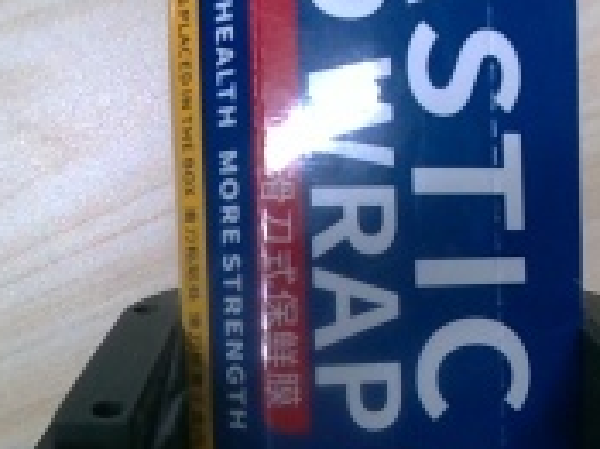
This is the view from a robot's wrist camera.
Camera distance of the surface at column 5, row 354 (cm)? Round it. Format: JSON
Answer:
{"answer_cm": 15}
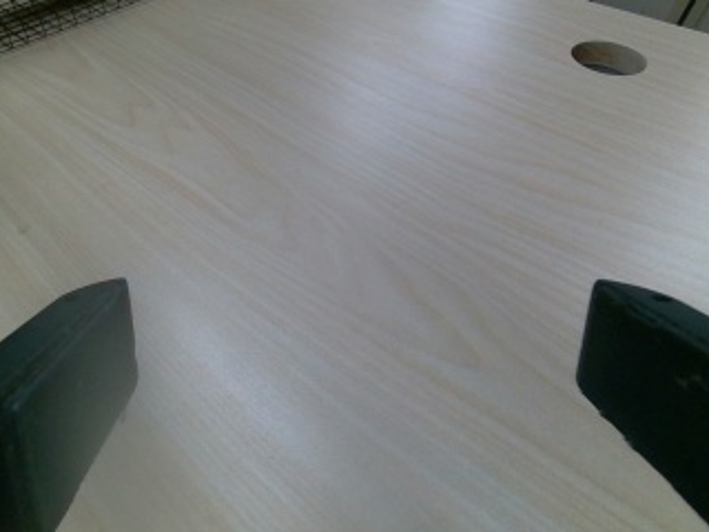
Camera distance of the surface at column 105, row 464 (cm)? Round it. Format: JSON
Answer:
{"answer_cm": 16}
